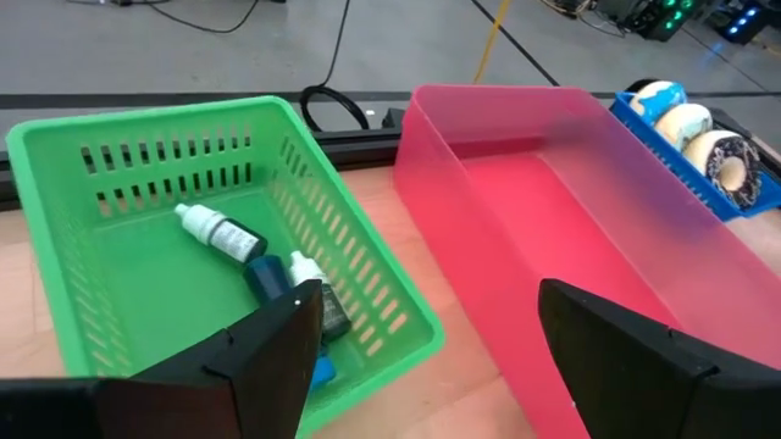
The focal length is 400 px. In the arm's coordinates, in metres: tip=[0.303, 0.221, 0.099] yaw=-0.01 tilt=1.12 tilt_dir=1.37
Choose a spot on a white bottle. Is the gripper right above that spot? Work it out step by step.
White bottle: at (221, 232)
Going straight down, the gripper lands at: (368, 367)
Error right in the picture ≈ -0.071 m
Error up in the picture ≈ 0.068 m
Picture right, in the arm's axes = (cos(yaw), sin(yaw)) = (cos(-0.01), sin(-0.01)) = (1.000, -0.010)
Picture up, in the arm's axes = (-sin(yaw), cos(yaw)) = (0.010, 1.000)
Move = error right * picture right + error up * picture up = -0.071 * (1.000, -0.010) + 0.068 * (0.010, 1.000) = (-0.070, 0.069) m
Goal = tip + move = (0.303, 0.221) + (-0.070, 0.069) = (0.233, 0.290) m
Distance to move = sqrt((-0.070)^2 + 0.069^2) = 0.098 m
Lined up (within 0.02 m)? 0.098 >= 0.02, so no
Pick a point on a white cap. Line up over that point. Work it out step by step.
White cap: at (201, 218)
Going straight down, the gripper lands at: (368, 367)
Error right in the picture ≈ -0.082 m
Error up in the picture ≈ 0.074 m
Picture right, in the arm's axes = (cos(yaw), sin(yaw)) = (cos(-0.01), sin(-0.01)) = (1.000, -0.010)
Picture up, in the arm's axes = (-sin(yaw), cos(yaw)) = (0.010, 1.000)
Move = error right * picture right + error up * picture up = -0.082 * (1.000, -0.010) + 0.074 * (0.010, 1.000) = (-0.081, 0.075) m
Goal = tip + move = (0.303, 0.221) + (-0.081, 0.075) = (0.222, 0.296) m
Distance to move = sqrt((-0.081)^2 + 0.075^2) = 0.110 m
Lined up to begin with (within 0.02 m)? 0.110 >= 0.02, so no
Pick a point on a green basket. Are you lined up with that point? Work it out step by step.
Green basket: at (148, 290)
Going straight down, the gripper lands at: (368, 367)
Error right in the picture ≈ -0.094 m
Error up in the picture ≈ 0.040 m
Picture right, in the arm's axes = (cos(yaw), sin(yaw)) = (cos(-0.01), sin(-0.01)) = (1.000, -0.010)
Picture up, in the arm's axes = (-sin(yaw), cos(yaw)) = (0.010, 1.000)
Move = error right * picture right + error up * picture up = -0.094 * (1.000, -0.010) + 0.040 * (0.010, 1.000) = (-0.094, 0.041) m
Goal = tip + move = (0.303, 0.221) + (-0.094, 0.041) = (0.209, 0.262) m
Distance to move = sqrt((-0.094)^2 + 0.041^2) = 0.103 m
Lined up (within 0.02 m)? 0.103 >= 0.02, so no
